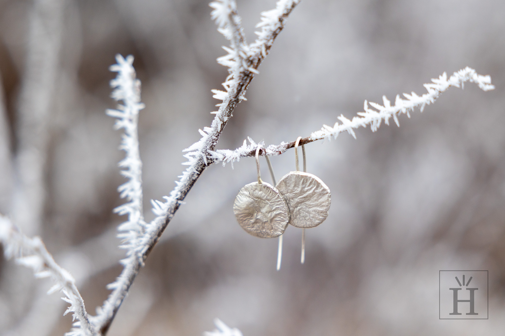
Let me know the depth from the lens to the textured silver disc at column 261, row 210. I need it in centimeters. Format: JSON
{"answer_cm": 8.1}
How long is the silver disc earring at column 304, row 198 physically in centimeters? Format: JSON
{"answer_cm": 3.5}
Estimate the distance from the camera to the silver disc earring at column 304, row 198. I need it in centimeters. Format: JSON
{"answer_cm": 8.1}
